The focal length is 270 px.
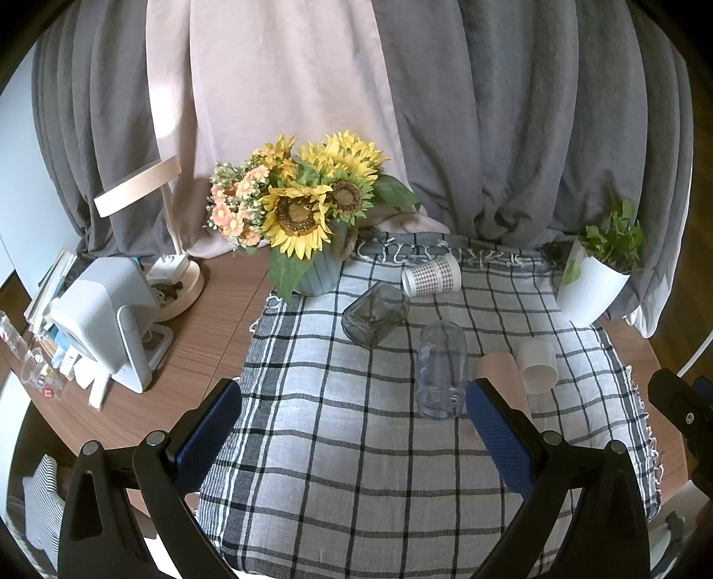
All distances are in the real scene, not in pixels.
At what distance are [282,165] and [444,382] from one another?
1.061 ft

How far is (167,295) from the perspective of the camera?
0.46m

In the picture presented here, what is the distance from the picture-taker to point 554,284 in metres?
0.50

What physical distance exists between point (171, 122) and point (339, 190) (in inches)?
17.27

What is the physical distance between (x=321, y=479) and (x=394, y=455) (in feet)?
0.30

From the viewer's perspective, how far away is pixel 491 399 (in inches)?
3.42

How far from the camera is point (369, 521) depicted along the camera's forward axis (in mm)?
231

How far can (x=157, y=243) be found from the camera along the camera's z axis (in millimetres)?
611

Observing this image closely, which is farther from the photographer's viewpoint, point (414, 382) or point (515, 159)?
point (515, 159)

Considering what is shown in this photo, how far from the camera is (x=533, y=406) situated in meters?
0.32

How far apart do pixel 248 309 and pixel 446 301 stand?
36.0 centimetres

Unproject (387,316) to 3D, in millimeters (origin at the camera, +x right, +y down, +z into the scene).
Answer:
(54, 21, 433)

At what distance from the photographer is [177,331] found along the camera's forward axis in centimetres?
44.1

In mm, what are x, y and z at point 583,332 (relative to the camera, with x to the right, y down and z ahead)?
(461, 59, 404)

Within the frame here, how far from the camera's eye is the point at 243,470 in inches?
10.73

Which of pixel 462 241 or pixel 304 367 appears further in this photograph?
pixel 462 241

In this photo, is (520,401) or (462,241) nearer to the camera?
(520,401)

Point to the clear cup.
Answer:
(440, 369)

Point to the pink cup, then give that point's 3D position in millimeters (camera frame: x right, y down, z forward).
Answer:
[498, 369], at (186, 86, 308)

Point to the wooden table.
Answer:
[205,338]
